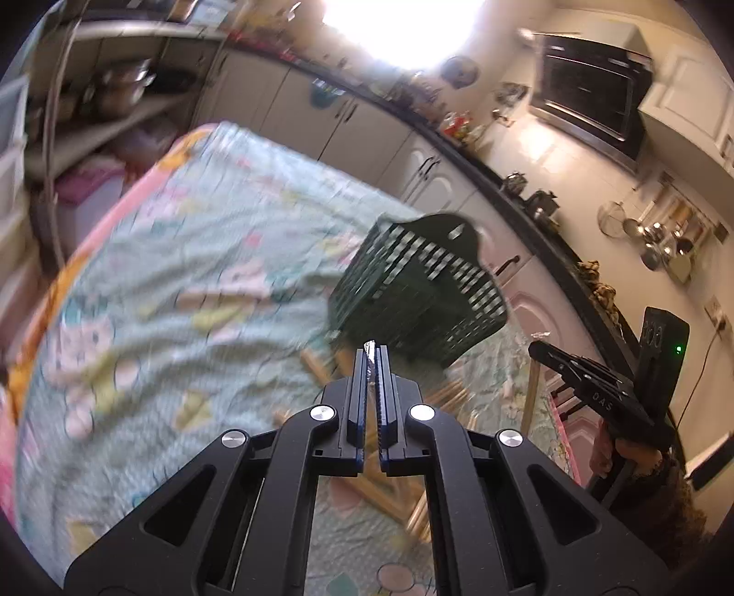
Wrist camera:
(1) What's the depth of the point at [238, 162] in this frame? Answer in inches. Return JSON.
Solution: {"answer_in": 17}
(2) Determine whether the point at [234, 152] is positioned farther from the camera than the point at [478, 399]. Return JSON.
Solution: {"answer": true}
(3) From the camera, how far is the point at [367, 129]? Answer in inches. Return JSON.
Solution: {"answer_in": 58}
